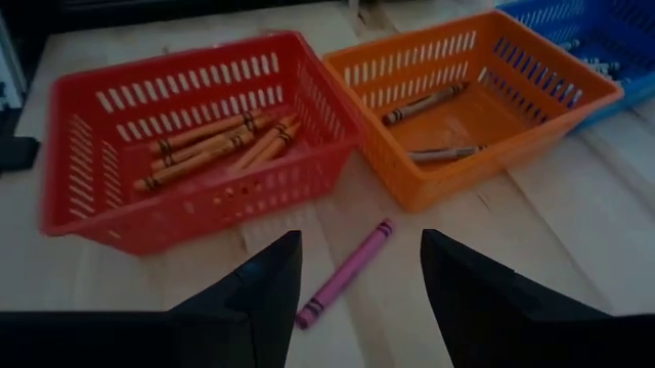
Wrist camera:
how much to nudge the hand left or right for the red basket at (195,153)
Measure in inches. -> 4.0 inches left
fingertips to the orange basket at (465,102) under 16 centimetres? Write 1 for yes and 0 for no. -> 0
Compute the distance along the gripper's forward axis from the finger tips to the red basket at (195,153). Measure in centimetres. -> 12.1 centimetres
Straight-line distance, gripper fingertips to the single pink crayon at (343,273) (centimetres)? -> 8.0 centimetres
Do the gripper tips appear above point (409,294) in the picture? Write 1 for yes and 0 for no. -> 1
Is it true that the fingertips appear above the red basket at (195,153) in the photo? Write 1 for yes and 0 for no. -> 0
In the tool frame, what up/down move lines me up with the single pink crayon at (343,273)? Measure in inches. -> 2.1 inches down
